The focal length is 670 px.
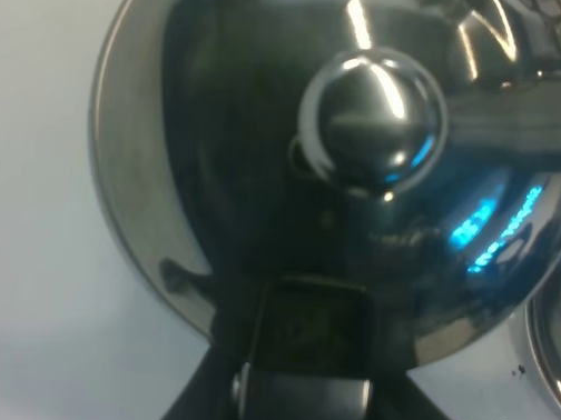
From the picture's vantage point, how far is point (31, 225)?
0.277 meters

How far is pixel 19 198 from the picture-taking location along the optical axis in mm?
279

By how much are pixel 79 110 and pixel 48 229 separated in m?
0.050

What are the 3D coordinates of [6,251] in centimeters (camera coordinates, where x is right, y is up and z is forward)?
(-11.4, -1.7, 28.3)

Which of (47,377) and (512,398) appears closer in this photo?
(512,398)

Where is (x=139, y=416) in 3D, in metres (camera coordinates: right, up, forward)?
(-0.054, -0.079, 0.262)

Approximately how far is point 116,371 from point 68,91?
4.40 inches

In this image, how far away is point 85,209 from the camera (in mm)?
268

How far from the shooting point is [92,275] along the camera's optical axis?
0.268 meters

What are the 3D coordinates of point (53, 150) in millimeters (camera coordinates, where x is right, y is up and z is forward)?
(-91, 24, 272)

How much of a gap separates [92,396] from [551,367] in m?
0.170

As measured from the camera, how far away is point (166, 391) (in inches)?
10.14

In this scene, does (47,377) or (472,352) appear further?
(47,377)

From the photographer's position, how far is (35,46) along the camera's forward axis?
27.3 centimetres

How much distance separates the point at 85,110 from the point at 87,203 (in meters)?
0.037

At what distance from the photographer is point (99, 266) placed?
0.874ft

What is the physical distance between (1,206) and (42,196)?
0.021m

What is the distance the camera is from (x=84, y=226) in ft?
0.880

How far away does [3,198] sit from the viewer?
28.2 cm

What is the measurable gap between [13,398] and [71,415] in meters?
0.029

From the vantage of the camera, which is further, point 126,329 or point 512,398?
point 126,329
